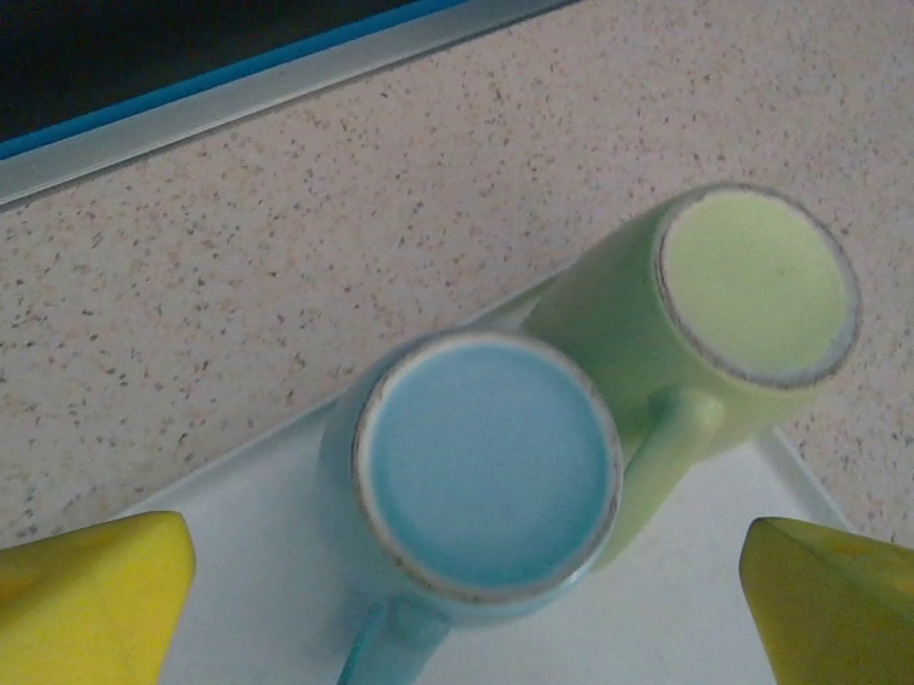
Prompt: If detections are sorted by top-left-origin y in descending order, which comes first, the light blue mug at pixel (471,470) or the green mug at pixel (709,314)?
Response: the light blue mug

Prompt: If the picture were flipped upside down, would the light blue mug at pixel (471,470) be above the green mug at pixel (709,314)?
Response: yes

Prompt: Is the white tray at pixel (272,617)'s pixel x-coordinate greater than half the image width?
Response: no

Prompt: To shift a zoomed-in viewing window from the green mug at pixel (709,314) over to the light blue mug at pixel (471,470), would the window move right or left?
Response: left

